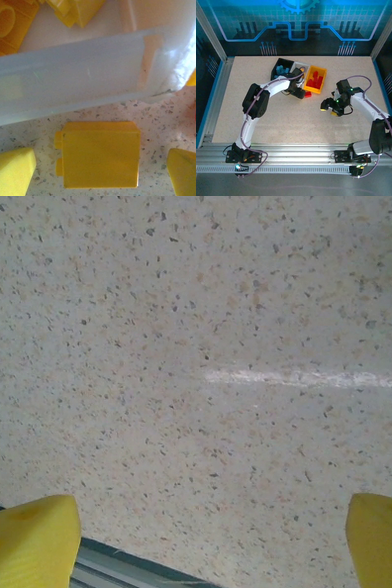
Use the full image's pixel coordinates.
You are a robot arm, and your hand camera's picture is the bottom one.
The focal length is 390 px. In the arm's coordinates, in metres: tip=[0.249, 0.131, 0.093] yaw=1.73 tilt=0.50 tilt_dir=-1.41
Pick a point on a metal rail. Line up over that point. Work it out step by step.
Metal rail: pixel (145, 577)
Spot straight below the gripper: (308, 371)
Error right in the image: about -0.111 m
Error up in the image: about -0.210 m
Image right, in the arm's axes = (cos(yaw), sin(yaw)) = (cos(1.73), sin(1.73)) = (-0.159, 0.987)
Image up, in the arm's axes = (-sin(yaw), cos(yaw)) = (-0.987, -0.159)
Move = error right * image right + error up * image up = -0.111 * (-0.159, 0.987) + (-0.210) * (-0.987, -0.159) = (0.225, -0.076) m
Goal = tip + move = (0.249, 0.131) + (0.225, -0.076) = (0.474, 0.055) m
Length of the move = sqrt(0.225^2 + (-0.076)^2) = 0.237 m
Lined up already (within 0.02 m)? 0.237 >= 0.02, so no
